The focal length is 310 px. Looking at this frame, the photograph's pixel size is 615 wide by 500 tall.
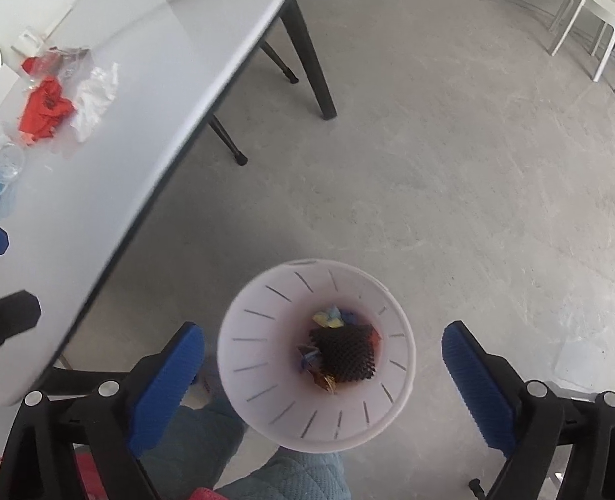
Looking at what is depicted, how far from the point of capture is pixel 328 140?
3.222ft

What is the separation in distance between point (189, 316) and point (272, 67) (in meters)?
1.042

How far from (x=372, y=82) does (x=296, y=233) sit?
2.126 ft

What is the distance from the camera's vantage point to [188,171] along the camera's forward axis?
1084 mm

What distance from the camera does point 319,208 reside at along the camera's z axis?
0.931 m

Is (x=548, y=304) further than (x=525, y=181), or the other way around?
(x=525, y=181)

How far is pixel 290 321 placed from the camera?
50.7 centimetres

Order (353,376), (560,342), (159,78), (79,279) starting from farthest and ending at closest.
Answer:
(560,342) > (353,376) > (159,78) > (79,279)

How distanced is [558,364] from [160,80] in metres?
1.123

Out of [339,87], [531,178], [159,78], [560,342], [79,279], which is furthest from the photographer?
[339,87]

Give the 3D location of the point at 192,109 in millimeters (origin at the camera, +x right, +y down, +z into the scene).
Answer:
(-86, -103, 196)

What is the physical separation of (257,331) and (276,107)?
35.82 inches

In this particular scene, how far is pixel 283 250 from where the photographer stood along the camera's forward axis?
92.4 cm

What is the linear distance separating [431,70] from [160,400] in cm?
128.5

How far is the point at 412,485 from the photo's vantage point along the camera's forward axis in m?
0.673

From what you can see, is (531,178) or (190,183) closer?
(531,178)

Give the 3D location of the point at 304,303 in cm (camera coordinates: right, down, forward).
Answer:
(-0.6, 8.7, 49.2)

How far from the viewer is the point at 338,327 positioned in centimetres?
52.2

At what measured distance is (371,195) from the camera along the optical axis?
905mm

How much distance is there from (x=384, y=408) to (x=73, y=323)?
0.341m

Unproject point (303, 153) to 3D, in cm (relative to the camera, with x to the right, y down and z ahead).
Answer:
(-1.4, -32.4, 99.0)

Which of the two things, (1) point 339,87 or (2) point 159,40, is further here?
(1) point 339,87

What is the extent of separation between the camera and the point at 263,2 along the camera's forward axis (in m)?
0.220
